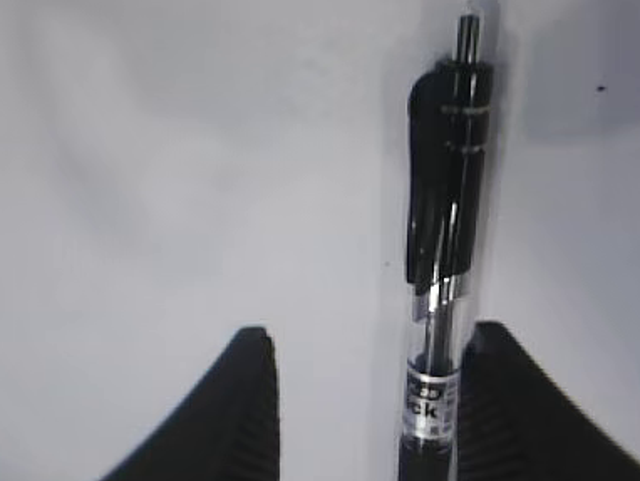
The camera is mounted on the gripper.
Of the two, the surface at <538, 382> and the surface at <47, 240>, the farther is the surface at <47, 240>.
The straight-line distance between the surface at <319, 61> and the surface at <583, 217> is 6 cm.
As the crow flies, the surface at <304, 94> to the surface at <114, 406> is 10 cm.
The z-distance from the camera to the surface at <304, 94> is 17 cm.
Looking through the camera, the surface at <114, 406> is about 22 cm away.
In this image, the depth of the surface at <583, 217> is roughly 16 cm.
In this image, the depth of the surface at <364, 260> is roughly 18 cm.
